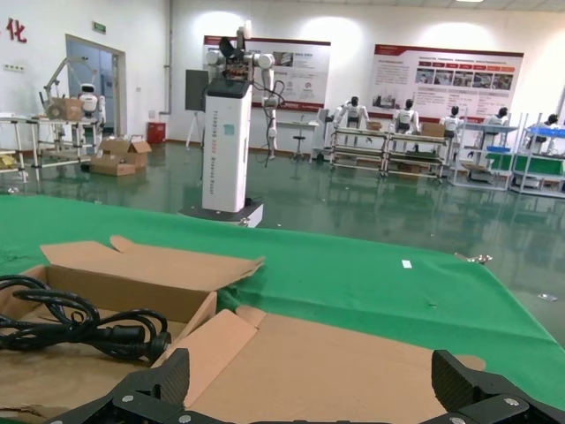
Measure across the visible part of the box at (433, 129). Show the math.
Physical size ≈ 36.3 cm
Edge pixels: (422, 128), (444, 131)
Size in pixels = √((444 − 422)² + (131 − 128)²) = 22 px
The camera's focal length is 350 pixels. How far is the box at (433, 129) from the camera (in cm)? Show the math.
Distance from the camera = focal length × physical size ÷ size in pixels = 350 × 36.3 ÷ 22 = 577.5 cm
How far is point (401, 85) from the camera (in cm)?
617.5
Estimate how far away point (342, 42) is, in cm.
614.1
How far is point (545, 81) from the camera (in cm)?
571.7
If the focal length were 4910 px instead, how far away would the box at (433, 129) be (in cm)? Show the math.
Distance from the camera = focal length × physical size ÷ size in pixels = 4910 × 36.3 ÷ 22 = 8101.5 cm
